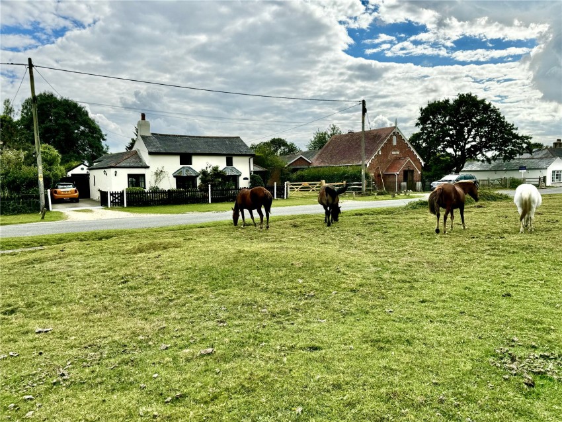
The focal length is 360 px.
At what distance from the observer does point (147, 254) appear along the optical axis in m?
11.0

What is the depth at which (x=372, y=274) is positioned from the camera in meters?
8.13

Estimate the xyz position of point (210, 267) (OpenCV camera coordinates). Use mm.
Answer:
(-1751, 1397, 9023)

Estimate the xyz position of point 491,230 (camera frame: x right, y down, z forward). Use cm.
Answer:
(763, 70, 1316)

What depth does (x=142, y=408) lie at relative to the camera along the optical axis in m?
3.79

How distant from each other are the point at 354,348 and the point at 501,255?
6713 millimetres

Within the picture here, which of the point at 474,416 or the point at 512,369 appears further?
the point at 512,369

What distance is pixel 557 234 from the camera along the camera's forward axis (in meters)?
11.7

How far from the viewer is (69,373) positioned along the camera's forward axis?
15.0 ft

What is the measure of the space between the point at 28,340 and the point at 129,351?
1.85 metres

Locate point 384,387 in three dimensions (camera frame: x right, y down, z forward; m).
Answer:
(1.12, 1.91, 3.92)

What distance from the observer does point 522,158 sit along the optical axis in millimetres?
68062

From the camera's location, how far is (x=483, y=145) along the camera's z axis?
58.2 m

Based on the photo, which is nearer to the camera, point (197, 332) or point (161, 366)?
point (161, 366)

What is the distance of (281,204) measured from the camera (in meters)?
30.5

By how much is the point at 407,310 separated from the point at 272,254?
15.3ft

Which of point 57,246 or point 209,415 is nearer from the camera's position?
point 209,415

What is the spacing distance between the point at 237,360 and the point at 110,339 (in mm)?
2187

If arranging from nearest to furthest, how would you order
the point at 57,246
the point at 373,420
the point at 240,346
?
the point at 373,420, the point at 240,346, the point at 57,246

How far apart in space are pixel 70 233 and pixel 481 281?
15511mm

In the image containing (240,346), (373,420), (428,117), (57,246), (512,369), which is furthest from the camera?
(428,117)

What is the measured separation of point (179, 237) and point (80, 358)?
9029 millimetres

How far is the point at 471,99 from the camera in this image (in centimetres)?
5731
